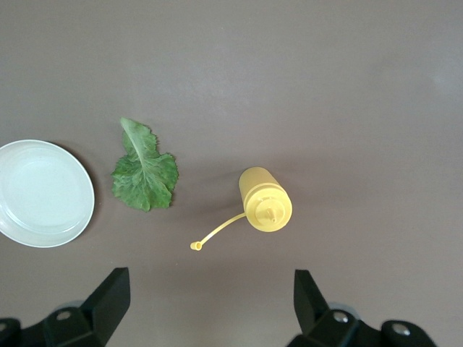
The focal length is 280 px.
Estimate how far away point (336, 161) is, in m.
0.528
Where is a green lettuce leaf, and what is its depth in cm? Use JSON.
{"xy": [145, 169], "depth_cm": 49.7}
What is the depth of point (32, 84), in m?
0.484
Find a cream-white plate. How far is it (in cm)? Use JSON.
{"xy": [43, 191], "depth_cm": 51.4}
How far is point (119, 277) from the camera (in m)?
0.137
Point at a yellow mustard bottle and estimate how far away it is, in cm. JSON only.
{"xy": [266, 199], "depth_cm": 36.0}
